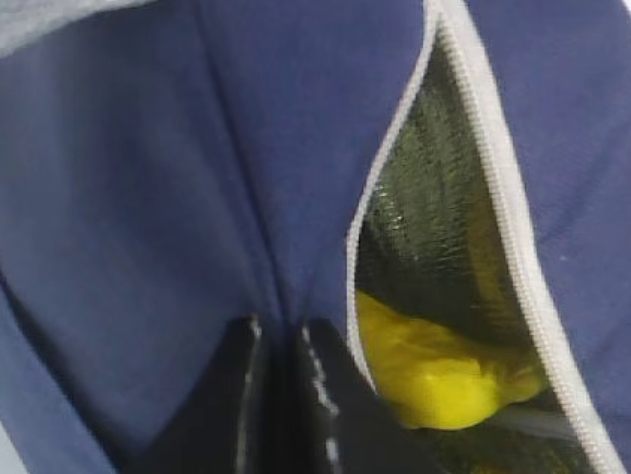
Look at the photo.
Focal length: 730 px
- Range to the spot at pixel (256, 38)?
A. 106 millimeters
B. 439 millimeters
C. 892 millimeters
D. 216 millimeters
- A
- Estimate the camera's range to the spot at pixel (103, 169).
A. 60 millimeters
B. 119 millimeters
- B
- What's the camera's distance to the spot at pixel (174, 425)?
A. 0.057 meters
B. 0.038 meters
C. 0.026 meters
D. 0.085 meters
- D
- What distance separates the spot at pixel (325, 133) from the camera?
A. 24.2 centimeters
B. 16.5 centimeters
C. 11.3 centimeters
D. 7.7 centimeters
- C
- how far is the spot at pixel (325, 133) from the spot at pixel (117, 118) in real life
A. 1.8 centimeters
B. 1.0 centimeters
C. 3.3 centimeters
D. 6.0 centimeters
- C
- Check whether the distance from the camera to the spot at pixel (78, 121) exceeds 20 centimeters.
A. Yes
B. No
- B
